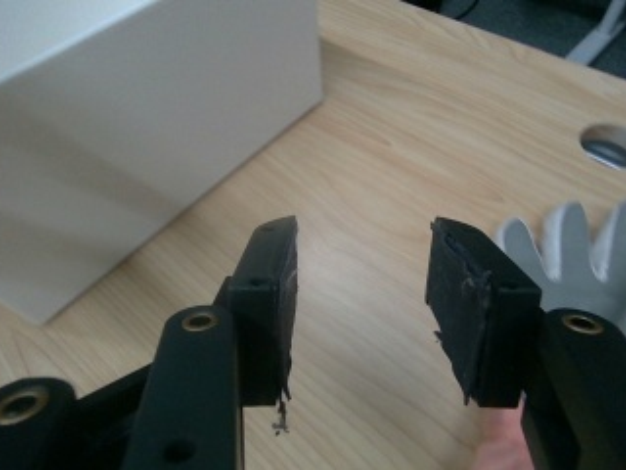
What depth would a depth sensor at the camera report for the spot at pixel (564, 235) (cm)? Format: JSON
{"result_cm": 25.7}
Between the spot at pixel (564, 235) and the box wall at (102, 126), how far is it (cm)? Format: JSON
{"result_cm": 27.7}
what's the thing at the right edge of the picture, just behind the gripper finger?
a grey and white glove
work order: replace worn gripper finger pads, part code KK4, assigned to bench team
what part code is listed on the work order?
KK4
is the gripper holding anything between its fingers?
no, there's nothing between the fingers.
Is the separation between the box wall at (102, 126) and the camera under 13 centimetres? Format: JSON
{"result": false}
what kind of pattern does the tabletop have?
it has a light wood grain pattern with fine streaks.
